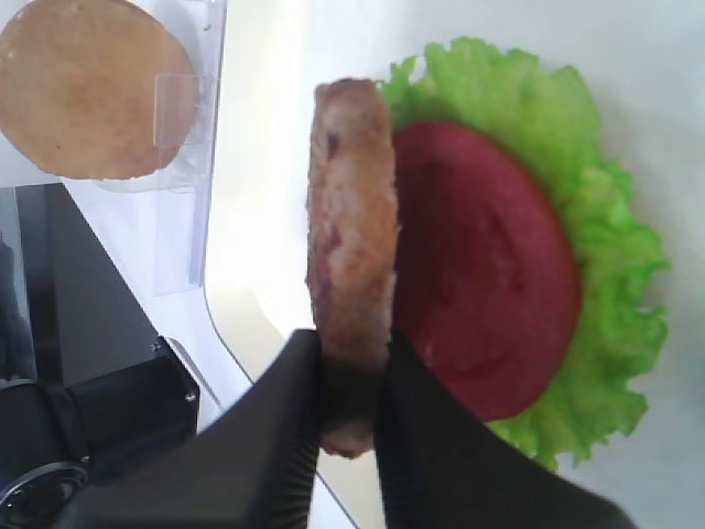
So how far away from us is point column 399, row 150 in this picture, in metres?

0.147

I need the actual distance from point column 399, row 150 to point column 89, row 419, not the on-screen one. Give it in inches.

15.3

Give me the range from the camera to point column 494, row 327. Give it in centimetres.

13.4

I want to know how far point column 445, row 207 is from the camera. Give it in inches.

5.5

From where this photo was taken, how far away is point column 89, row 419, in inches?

16.7

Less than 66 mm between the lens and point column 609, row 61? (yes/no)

No

